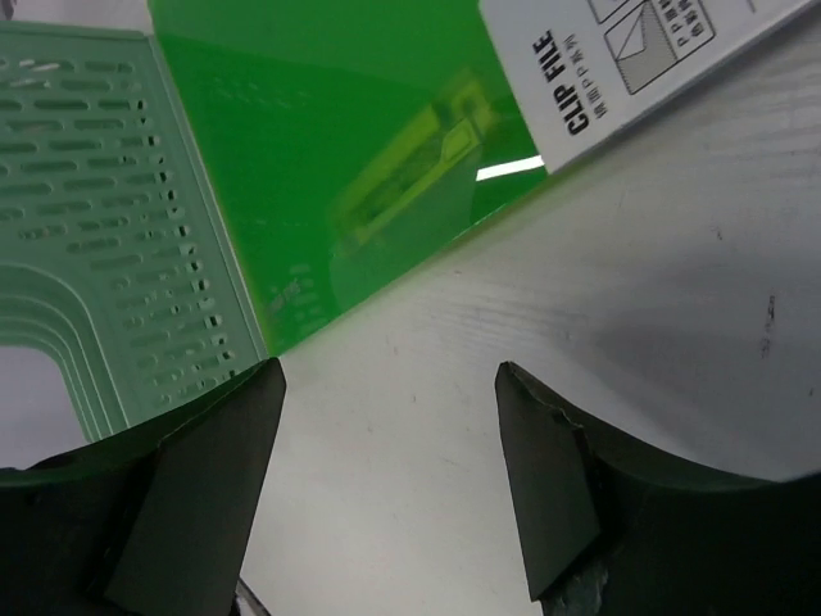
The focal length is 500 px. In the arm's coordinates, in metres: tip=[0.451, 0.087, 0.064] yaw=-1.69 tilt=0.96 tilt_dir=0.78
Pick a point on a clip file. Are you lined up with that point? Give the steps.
Clip file: pixel (372, 154)
Where the gripper would land if lowered straight down: (491, 332)
Gap right in the image ≈ -0.059 m
Gap up in the image ≈ 0.057 m
Image right, in the arm's axes = (cos(yaw), sin(yaw)) = (cos(-1.69), sin(-1.69)) = (-0.119, -0.993)
Image up, in the arm's axes = (-sin(yaw), cos(yaw)) = (0.993, -0.119)
Move = gap right · image right + gap up · image up = -0.059 · (-0.119, -0.993) + 0.057 · (0.993, -0.119) = (0.064, 0.052) m
New position = tip + move = (0.451, 0.087) + (0.064, 0.052) = (0.515, 0.139) m
Length of the move = √(0.064² + 0.052²) = 0.082 m
Lined up (within 0.02 m)? 0.082 ≥ 0.02, so no
